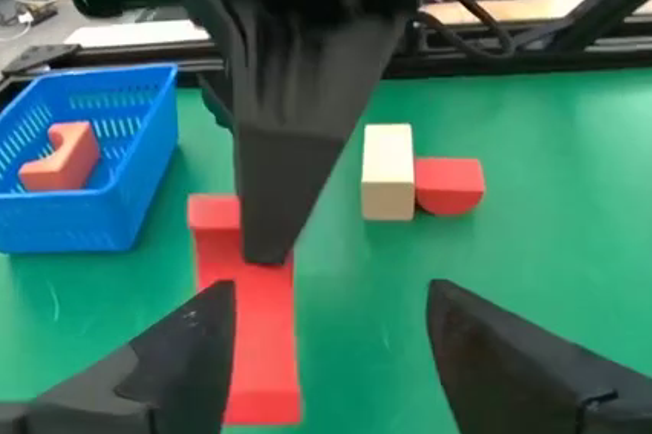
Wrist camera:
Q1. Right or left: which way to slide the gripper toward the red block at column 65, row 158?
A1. Left, judging by the image.

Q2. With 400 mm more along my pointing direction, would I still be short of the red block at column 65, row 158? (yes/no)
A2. No

